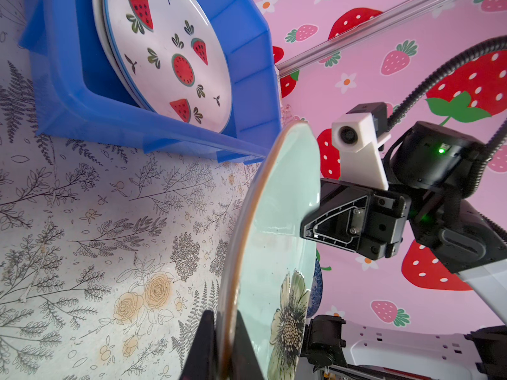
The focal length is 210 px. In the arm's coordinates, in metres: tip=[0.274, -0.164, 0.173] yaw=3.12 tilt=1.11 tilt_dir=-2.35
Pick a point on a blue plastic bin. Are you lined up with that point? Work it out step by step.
Blue plastic bin: pixel (86, 107)
Where the gripper would land if lowered vertically: (67, 291)
Gap right in the picture ~ -0.042 m (as if seen from straight overhead; perspective puts the point's pixel right of the landing spot)
Gap up in the picture ~ 0.104 m
Picture right, in the arm's axes = (cos(yaw), sin(yaw)) = (cos(3.12), sin(3.12)) = (-1.000, 0.022)
Picture up, in the arm's axes = (-sin(yaw), cos(yaw)) = (-0.022, -1.000)
Move = gap right * picture right + gap up * picture up = -0.042 * (-1.000, 0.022) + 0.104 * (-0.022, -1.000) = (0.040, -0.105) m
Goal = tip + move = (0.274, -0.164) + (0.040, -0.105) = (0.314, -0.269) m
Distance to move = sqrt(0.040**2 + (-0.105)**2) = 0.112 m
Lined up (within 0.02 m)? 0.112 >= 0.02, so no
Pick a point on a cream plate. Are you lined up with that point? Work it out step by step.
Cream plate: pixel (166, 48)
Where the gripper would land if lowered vertically: (67, 291)
Gap right in the picture ~ 0.055 m
Gap up in the picture ~ 0.270 m
Picture right, in the arm's axes = (cos(yaw), sin(yaw)) = (cos(3.12), sin(3.12)) = (-1.000, 0.022)
Picture up, in the arm's axes = (-sin(yaw), cos(yaw)) = (-0.022, -1.000)
Move = gap right * picture right + gap up * picture up = 0.055 * (-1.000, 0.022) + 0.270 * (-0.022, -1.000) = (-0.061, -0.269) m
Goal = tip + move = (0.274, -0.164) + (-0.061, -0.269) = (0.213, -0.433) m
Distance to move = sqrt((-0.061)**2 + (-0.269)**2) = 0.276 m
Lined up (within 0.02 m)? 0.276 >= 0.02, so no
